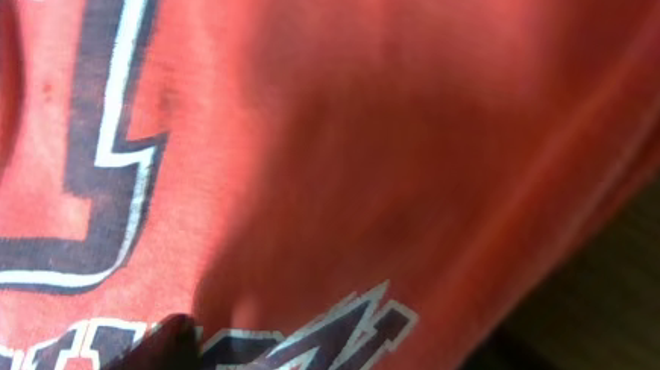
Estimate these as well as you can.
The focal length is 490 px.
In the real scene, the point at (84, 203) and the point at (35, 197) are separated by 0.5 in, point to point.
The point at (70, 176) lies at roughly 3.9 in from the camera.
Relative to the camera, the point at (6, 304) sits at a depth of 4.1 in.
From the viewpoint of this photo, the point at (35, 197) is 4.0 in away.
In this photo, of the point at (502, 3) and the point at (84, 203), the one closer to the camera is the point at (502, 3).
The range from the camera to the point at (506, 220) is 3.4 in.
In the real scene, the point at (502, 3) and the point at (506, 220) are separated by 1.4 in, point to point.
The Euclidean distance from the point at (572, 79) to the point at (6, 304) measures 4.7 in.
